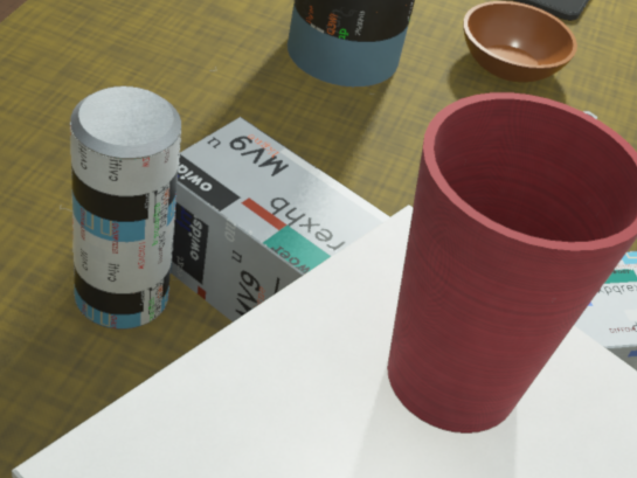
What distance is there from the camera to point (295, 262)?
51.3 centimetres

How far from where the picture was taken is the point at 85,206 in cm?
49.4

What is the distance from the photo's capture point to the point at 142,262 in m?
0.52

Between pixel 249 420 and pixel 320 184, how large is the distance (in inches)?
9.66

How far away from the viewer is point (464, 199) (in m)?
0.33

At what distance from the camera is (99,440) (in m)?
0.32

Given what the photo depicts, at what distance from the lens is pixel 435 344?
0.31 meters

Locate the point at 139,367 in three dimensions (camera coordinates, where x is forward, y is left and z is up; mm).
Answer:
(542, 97, -70)

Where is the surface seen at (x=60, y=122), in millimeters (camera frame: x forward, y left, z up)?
(673, 175, 79)

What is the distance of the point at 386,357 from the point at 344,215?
0.19 m

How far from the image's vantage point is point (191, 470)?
315 millimetres

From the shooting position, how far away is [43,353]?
21.21 inches
